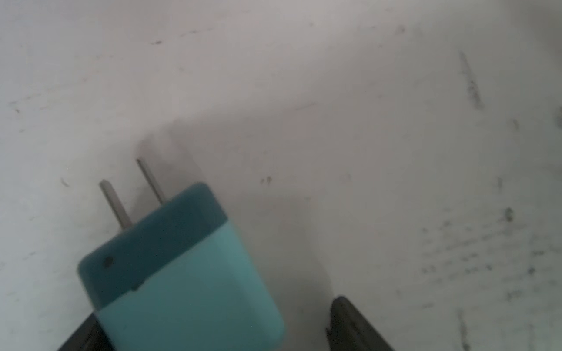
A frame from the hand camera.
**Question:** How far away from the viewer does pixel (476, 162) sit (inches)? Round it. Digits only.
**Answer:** 5

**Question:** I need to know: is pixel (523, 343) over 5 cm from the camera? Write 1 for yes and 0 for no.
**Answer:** 1

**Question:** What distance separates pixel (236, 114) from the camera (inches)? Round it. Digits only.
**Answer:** 4

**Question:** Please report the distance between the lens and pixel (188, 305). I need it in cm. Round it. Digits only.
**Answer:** 7

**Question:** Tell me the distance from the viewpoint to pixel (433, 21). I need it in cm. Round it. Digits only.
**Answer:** 12

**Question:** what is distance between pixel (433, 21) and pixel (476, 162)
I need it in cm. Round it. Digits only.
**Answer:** 5

